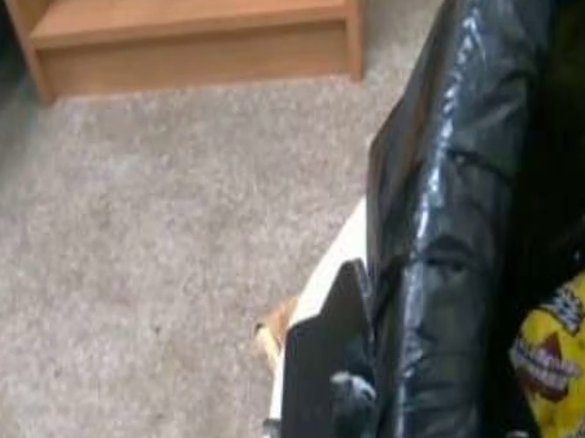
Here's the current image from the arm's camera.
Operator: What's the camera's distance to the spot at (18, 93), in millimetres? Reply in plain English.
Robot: The spot at (18, 93) appears at a camera distance of 811 mm.
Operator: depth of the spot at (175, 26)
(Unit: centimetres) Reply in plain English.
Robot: From where the picture was taken, the spot at (175, 26) is about 72.0 cm away.
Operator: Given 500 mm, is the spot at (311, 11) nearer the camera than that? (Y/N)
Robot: N
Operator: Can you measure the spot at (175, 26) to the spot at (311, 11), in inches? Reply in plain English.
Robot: The spot at (311, 11) lies at a distance from the spot at (175, 26) of about 6.0 in.
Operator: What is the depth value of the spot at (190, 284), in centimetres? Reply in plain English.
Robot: In this image, the depth of the spot at (190, 284) is roughly 55.7 cm.
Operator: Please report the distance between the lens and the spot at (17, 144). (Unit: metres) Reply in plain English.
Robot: From the viewpoint of this photo, the spot at (17, 144) is 0.742 m away.
